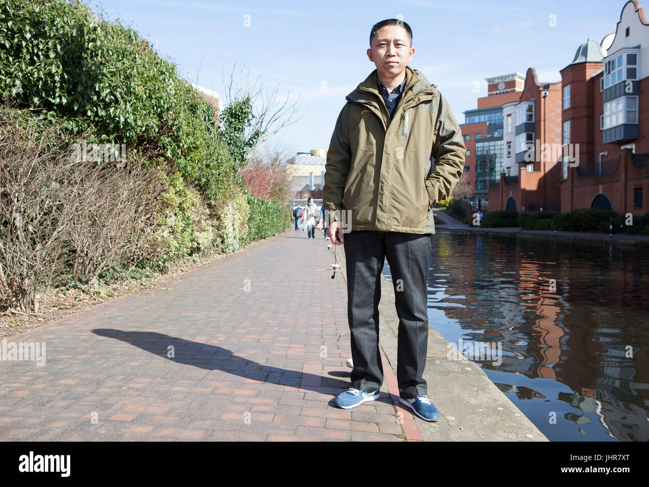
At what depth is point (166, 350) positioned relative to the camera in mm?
4511

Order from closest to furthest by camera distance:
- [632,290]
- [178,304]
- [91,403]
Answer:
[91,403] < [178,304] < [632,290]

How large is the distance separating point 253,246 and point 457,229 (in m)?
30.6

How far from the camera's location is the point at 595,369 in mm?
4548

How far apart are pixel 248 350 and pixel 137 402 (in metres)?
1.45

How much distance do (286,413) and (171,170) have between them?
23.6 ft

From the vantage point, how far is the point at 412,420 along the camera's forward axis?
306 cm

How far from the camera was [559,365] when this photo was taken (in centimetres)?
467

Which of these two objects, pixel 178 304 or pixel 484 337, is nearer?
pixel 484 337

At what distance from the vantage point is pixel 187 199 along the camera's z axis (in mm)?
9952

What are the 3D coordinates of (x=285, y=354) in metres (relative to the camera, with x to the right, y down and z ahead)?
(-0.34, 0.96, 4.48)

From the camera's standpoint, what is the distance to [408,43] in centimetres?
319

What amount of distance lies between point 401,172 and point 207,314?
3.82m

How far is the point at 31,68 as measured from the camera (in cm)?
657

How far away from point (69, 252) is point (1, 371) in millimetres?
3494

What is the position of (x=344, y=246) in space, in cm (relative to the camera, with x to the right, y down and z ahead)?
(13, 2, 337)

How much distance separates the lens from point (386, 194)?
10.2ft

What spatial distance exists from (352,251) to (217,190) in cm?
989

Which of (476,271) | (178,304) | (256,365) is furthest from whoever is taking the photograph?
(476,271)

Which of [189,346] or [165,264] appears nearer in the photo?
[189,346]

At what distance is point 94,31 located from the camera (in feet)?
22.9

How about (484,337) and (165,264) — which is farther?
(165,264)

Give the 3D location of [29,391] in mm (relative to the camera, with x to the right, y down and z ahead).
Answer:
(-1943, 973, 3421)
